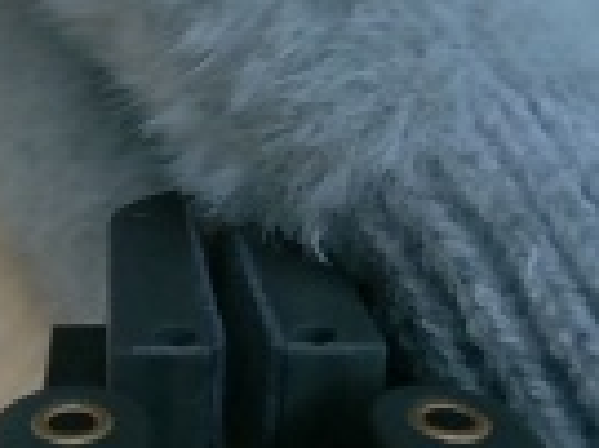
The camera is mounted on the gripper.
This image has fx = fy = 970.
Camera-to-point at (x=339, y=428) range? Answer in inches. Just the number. 3.2
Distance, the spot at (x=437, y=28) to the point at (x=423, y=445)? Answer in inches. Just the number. 2.0
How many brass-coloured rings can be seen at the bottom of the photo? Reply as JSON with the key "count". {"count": 2}
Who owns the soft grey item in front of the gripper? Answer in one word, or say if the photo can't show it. Unknown
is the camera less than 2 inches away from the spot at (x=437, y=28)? no
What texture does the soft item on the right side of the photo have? Ribbed knit
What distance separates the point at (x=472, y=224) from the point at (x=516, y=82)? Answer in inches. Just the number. 0.7
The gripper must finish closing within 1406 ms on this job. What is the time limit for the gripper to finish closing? 1406 ms
